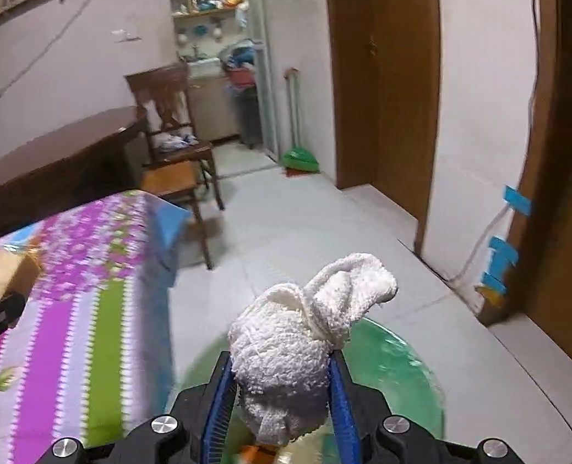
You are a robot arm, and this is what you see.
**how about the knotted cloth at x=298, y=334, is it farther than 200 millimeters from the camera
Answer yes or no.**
no

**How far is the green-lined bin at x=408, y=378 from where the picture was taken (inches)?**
11.3 inches

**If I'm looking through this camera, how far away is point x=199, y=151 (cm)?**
193.4 centimeters

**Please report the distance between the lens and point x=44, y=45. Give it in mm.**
1619 millimeters

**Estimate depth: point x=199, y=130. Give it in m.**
3.240 meters

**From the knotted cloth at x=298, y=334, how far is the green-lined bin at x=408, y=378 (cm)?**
23.2 centimeters

